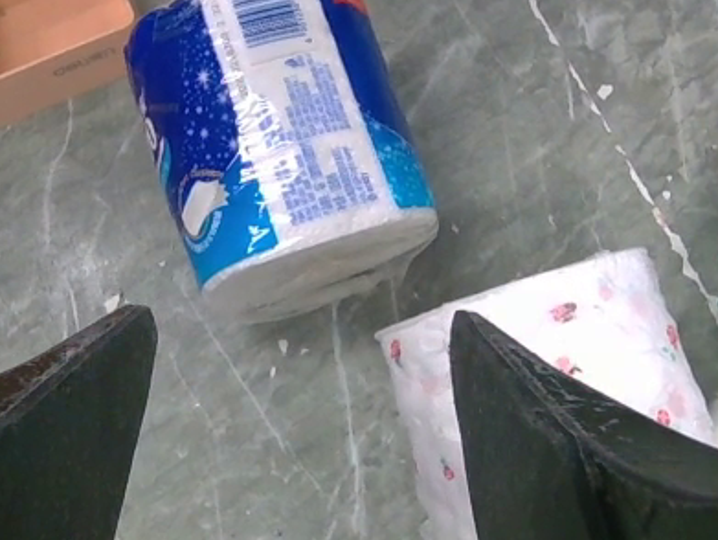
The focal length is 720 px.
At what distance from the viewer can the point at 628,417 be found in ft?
0.302

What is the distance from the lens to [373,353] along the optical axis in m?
0.344

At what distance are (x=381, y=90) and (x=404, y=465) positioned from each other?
0.171 metres

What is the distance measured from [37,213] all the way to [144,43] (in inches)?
5.07

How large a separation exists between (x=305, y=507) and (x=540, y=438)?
266 millimetres

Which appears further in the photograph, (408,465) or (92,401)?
(408,465)

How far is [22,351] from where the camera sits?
1.118ft

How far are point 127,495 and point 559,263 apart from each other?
23.1 cm

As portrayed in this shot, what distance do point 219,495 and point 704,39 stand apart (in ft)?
1.085

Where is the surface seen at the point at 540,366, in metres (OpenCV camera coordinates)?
(0.027, 0.015, 0.111)

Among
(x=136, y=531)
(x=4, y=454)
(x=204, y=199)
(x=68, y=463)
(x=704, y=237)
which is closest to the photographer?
(x=4, y=454)

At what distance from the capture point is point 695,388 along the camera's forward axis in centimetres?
26.5

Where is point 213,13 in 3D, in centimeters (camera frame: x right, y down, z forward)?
(-5.3, -9.3, 25.5)

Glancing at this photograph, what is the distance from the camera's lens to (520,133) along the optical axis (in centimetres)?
36.1

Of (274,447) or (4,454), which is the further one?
(274,447)

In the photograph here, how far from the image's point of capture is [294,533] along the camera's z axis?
331mm

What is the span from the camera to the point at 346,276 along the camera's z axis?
28.6 cm

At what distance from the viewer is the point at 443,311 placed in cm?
25.7

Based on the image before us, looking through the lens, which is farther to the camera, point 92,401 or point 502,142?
point 502,142

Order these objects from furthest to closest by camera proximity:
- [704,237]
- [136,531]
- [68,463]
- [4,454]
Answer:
[704,237] → [136,531] → [68,463] → [4,454]

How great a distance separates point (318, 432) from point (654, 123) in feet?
0.739

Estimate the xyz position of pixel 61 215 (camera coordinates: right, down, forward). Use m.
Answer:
(-0.148, -0.027, 0.351)

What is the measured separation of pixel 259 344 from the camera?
13.52 inches
